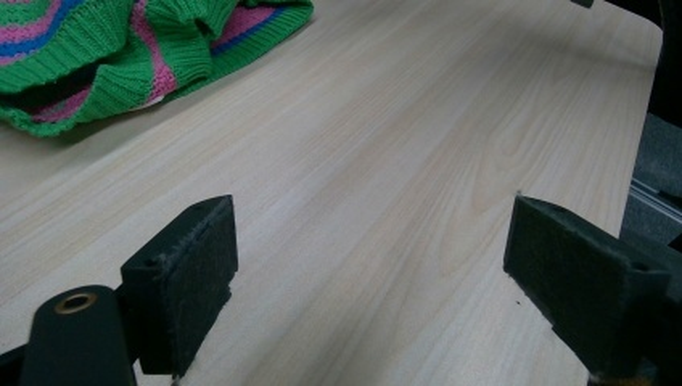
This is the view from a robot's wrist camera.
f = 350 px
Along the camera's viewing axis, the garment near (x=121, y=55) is 7.1 inches out.
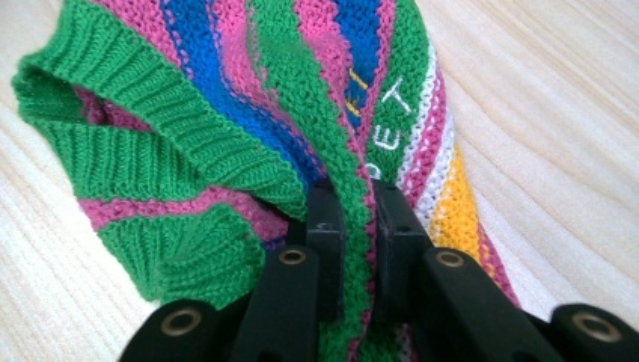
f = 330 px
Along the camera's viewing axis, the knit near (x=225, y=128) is 3.9 inches out.
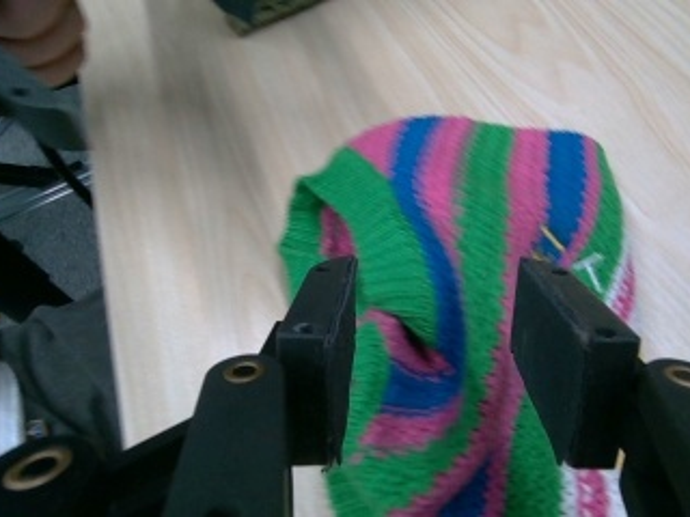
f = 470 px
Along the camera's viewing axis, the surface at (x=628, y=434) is 2.7 inches out.
